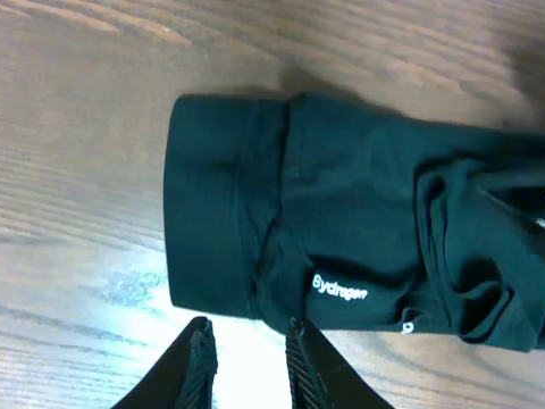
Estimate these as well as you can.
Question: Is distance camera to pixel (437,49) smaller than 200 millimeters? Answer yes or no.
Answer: no

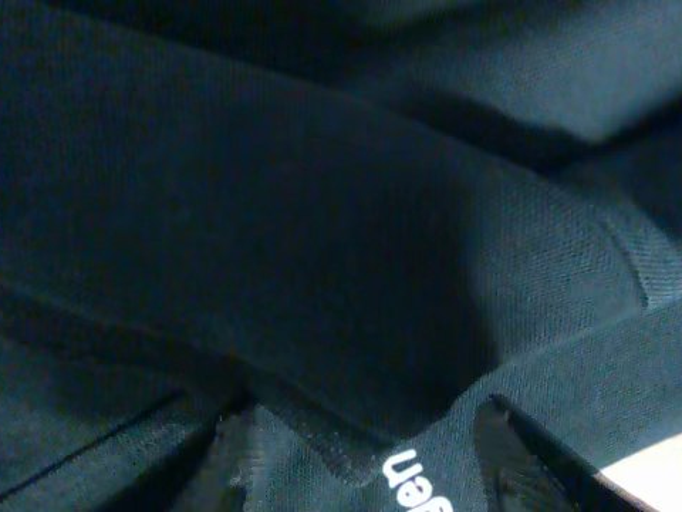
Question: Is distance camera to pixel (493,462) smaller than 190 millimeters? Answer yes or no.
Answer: yes

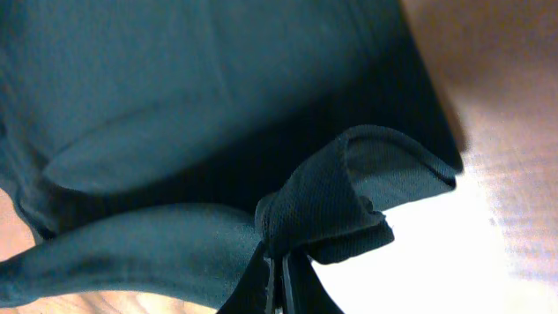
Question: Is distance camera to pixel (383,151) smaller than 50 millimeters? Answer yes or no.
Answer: no

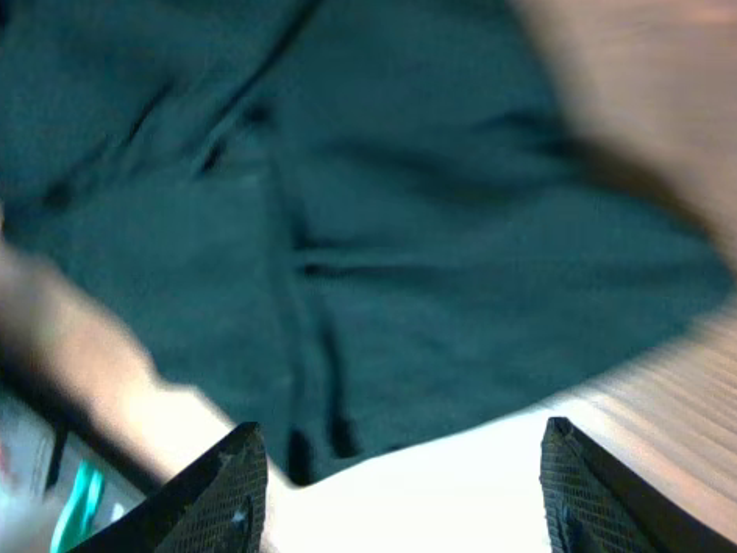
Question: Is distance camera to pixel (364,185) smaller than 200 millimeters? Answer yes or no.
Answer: no

